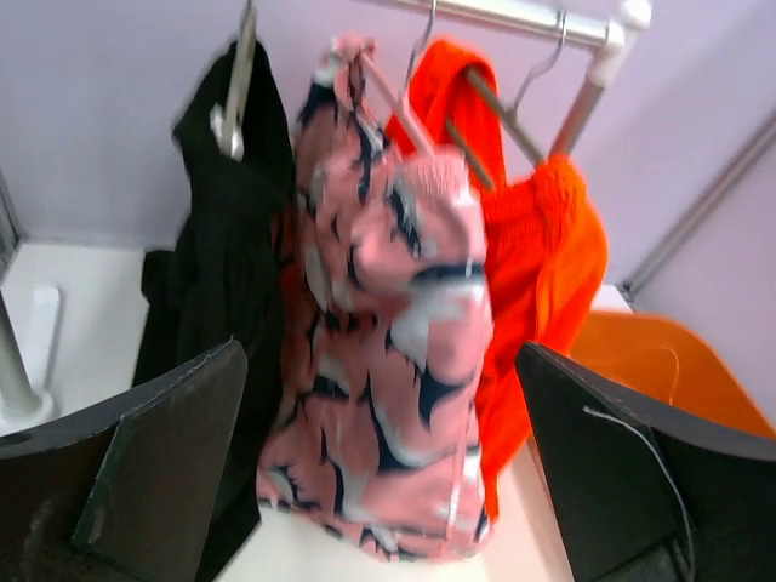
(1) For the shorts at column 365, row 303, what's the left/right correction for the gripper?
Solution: Left: 0.7 inches.
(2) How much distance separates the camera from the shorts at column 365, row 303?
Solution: 14.9 inches.
